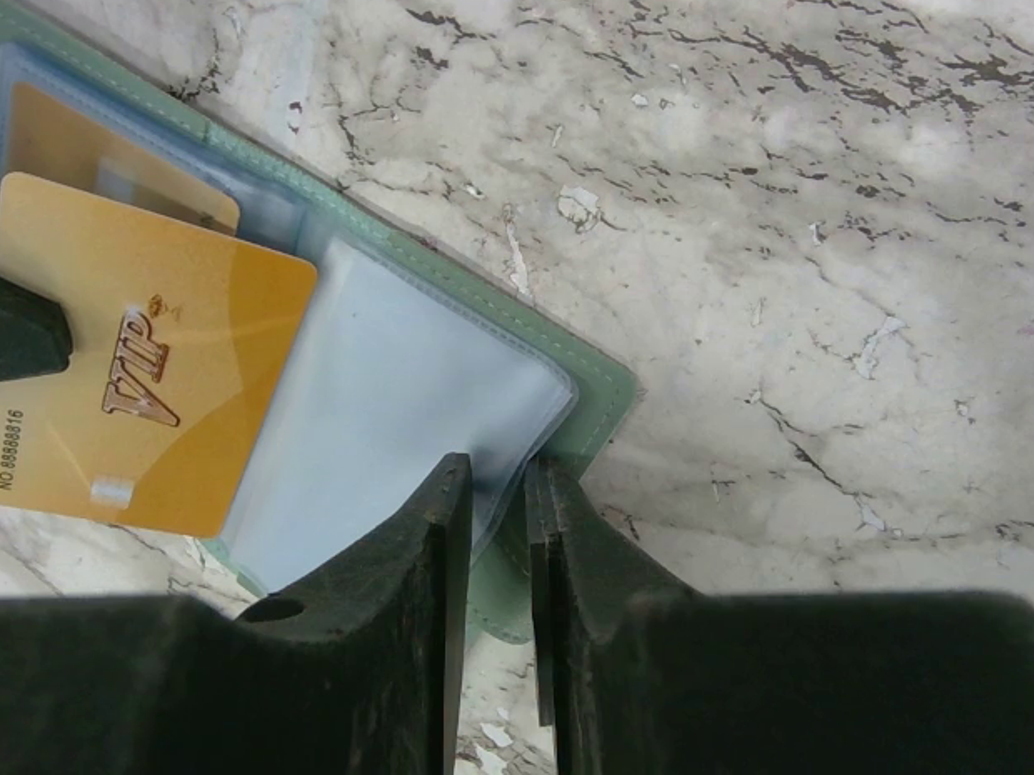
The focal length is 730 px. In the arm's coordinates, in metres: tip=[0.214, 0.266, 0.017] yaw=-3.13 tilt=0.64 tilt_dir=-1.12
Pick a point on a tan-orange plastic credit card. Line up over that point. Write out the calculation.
Tan-orange plastic credit card: at (115, 440)
Going straight down, the gripper lands at: (505, 465)
Gap right in the image ≈ -0.084 m
Gap up in the image ≈ 0.003 m
Image right, in the arm's axes = (cos(yaw), sin(yaw)) = (cos(-3.13), sin(-3.13)) = (-1.000, -0.012)
Image up, in the arm's axes = (-sin(yaw), cos(yaw)) = (0.012, -1.000)
Move = gap right × image right + gap up × image up = -0.084 × (-1.000, -0.012) + 0.003 × (0.012, -1.000) = (0.084, -0.002) m
New position = tip + move = (0.214, 0.266) + (0.084, -0.002) = (0.298, 0.264) m
Distance to move = √(0.084² + (-0.002)²) = 0.084 m
Lined up already (within 0.02 m)? 0.084 ≥ 0.02, so no
